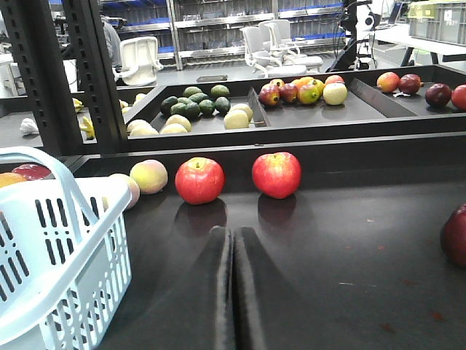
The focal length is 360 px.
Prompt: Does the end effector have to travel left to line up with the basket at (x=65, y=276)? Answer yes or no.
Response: yes

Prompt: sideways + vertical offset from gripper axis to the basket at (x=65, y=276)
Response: left 144 mm and down 138 mm

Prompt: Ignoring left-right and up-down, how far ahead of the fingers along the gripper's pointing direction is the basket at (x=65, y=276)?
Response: roughly 165 mm

